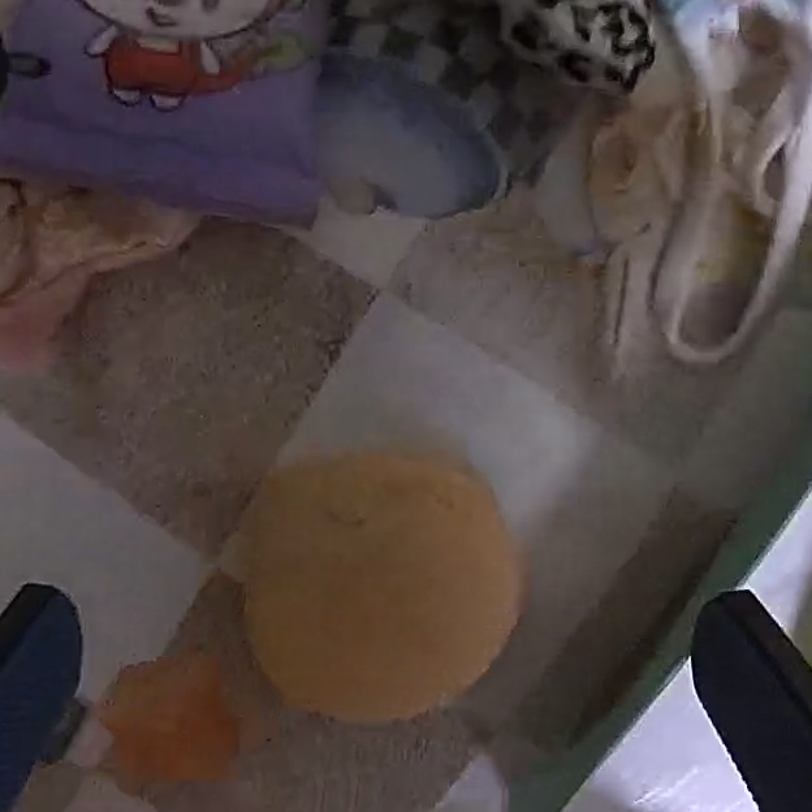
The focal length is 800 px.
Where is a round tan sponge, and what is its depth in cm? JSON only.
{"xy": [381, 566], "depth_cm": 13.9}
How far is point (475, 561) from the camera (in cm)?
13.8
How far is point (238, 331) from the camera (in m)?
0.150
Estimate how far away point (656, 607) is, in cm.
14.8
